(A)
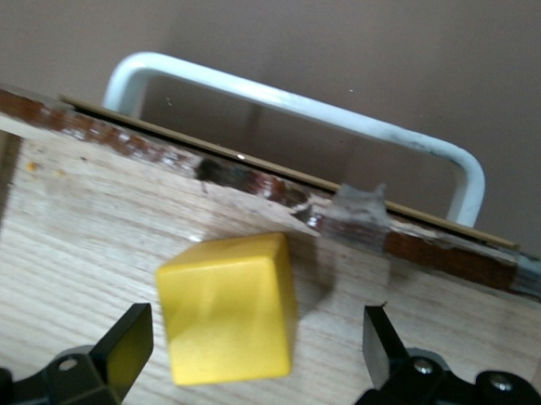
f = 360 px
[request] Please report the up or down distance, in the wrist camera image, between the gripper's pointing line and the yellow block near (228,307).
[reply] 14 millimeters up in the wrist view.
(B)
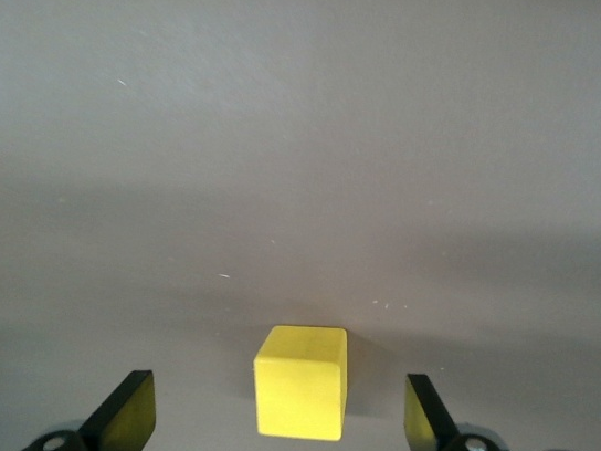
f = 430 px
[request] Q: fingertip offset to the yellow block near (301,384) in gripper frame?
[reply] The move is 5 millimeters right, 36 millimeters down and 72 millimeters forward.
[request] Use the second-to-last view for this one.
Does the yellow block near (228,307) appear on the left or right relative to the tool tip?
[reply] Left, I think.
